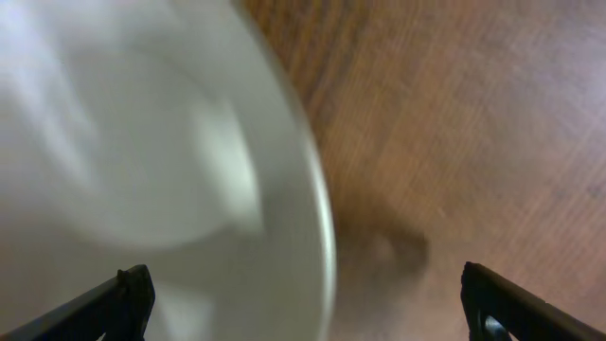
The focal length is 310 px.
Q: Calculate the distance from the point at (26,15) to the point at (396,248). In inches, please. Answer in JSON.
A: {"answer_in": 7.1}
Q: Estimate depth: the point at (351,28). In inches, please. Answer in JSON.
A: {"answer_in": 3.8}
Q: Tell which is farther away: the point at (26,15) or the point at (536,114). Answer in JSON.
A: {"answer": "point at (26,15)"}
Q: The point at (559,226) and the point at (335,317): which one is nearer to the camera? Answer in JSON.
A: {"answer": "point at (559,226)"}
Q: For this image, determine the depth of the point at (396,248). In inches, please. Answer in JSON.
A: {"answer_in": 4.5}
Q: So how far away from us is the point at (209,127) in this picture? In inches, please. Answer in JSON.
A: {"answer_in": 4.8}
